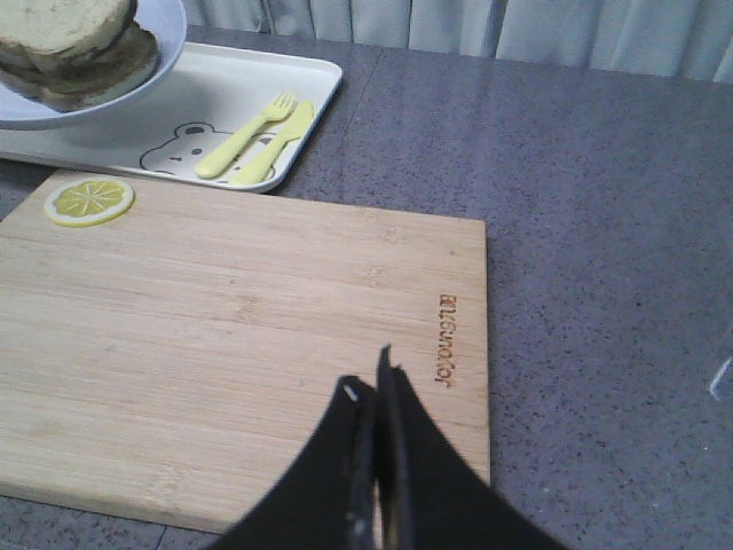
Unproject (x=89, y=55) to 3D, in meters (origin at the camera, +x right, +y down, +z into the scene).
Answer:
(-0.205, -0.155, 0.428)

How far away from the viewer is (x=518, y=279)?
39.0cm

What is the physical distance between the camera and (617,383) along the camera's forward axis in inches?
12.83

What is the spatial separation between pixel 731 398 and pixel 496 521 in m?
0.325

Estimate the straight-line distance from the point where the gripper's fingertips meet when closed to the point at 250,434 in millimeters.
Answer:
175

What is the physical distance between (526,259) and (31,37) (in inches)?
15.55

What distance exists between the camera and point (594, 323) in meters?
0.361

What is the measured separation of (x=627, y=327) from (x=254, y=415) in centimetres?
23.8

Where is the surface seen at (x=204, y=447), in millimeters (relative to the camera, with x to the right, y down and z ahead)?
(-75, 87, 267)

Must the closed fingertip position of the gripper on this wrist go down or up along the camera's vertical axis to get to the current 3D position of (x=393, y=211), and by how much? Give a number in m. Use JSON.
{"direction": "up", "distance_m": 0.069}

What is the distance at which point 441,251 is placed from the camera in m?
0.383

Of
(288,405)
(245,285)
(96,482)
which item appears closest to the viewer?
(96,482)

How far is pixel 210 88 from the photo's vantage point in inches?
23.24

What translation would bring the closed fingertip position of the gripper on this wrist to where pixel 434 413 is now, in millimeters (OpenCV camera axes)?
(33, 44, 169)

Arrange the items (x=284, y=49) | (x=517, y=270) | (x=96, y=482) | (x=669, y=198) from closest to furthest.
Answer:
(x=96, y=482), (x=517, y=270), (x=669, y=198), (x=284, y=49)

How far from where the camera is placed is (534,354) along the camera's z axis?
33.9 cm

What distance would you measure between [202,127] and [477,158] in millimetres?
255

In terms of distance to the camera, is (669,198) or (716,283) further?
(669,198)

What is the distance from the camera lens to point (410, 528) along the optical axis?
0.211ft

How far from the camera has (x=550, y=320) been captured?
36.2 centimetres

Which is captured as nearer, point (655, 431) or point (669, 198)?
point (655, 431)

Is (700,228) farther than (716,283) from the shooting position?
Yes

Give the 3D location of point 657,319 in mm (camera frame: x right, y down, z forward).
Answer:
(191, 37, 367)

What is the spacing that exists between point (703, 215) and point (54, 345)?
1.559 feet

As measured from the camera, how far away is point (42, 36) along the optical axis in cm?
41.7

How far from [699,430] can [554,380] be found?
76 mm

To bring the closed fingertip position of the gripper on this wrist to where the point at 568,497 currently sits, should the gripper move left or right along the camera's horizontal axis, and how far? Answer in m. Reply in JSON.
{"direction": "right", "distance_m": 0.096}
